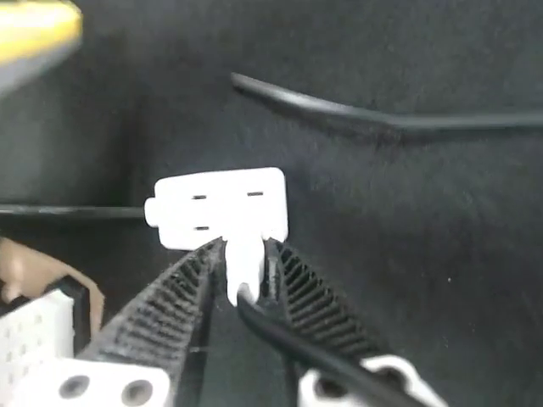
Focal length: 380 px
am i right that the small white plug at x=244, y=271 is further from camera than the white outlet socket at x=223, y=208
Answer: no
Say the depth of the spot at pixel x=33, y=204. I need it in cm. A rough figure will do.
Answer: Its depth is about 18 centimeters.
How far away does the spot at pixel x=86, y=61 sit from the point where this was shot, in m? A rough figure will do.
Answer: I'd estimate 0.16 meters.
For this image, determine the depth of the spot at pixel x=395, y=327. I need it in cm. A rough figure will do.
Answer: The camera is 16 centimeters from the spot at pixel x=395, y=327.
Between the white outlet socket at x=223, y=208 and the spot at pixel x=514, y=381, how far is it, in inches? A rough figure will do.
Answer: Straight line: 5 inches.
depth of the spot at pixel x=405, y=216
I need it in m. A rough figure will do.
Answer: About 0.15 meters from the camera.
